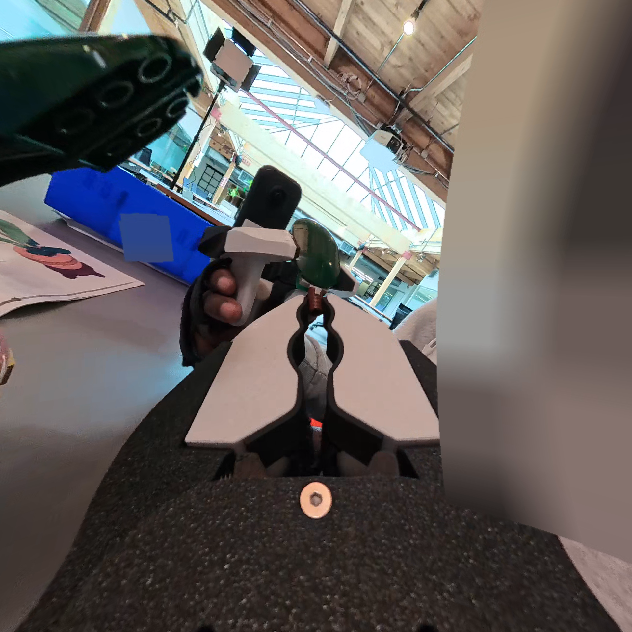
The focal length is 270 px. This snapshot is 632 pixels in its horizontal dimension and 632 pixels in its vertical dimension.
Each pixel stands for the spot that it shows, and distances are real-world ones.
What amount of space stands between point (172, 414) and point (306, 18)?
200.34 inches

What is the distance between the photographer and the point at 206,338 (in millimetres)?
195

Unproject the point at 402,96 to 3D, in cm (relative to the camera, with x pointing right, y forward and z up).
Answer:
(114.6, 350.3, 289.8)

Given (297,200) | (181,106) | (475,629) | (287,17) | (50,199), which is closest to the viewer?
(475,629)

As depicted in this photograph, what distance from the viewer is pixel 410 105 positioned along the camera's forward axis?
3.48m

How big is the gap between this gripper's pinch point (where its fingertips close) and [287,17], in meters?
5.02

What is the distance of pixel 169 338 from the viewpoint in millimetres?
282

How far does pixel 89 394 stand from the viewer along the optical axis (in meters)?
0.17

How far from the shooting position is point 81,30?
3143mm

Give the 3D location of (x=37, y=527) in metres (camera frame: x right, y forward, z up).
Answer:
(-0.109, 0.104, -0.083)

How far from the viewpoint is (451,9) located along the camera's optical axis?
7.907 feet

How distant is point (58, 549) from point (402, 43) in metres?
4.31

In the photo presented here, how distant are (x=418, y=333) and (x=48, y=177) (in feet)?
2.75

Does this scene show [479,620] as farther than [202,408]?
No

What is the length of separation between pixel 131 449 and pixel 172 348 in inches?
9.00

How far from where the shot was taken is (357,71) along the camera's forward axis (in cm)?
359.9

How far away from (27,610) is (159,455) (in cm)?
8.9

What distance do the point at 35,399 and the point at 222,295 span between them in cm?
11.5

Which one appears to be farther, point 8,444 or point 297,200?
point 297,200

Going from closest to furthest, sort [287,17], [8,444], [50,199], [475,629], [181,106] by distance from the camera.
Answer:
[475,629] → [181,106] → [8,444] → [50,199] → [287,17]

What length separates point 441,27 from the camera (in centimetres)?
258.1

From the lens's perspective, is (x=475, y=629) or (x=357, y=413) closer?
(x=475, y=629)

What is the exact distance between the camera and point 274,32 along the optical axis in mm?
3352

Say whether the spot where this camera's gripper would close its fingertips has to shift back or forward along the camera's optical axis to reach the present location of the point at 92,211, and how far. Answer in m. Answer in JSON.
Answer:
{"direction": "forward", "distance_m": 0.252}

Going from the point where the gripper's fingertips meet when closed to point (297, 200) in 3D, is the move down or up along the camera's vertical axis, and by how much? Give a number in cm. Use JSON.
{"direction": "up", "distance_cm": 10.0}

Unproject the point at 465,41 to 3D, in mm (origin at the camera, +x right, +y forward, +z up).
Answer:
(1454, 2571, 2664)

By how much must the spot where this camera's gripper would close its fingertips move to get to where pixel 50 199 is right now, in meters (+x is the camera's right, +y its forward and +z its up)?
(-0.384, 0.239, 0.159)
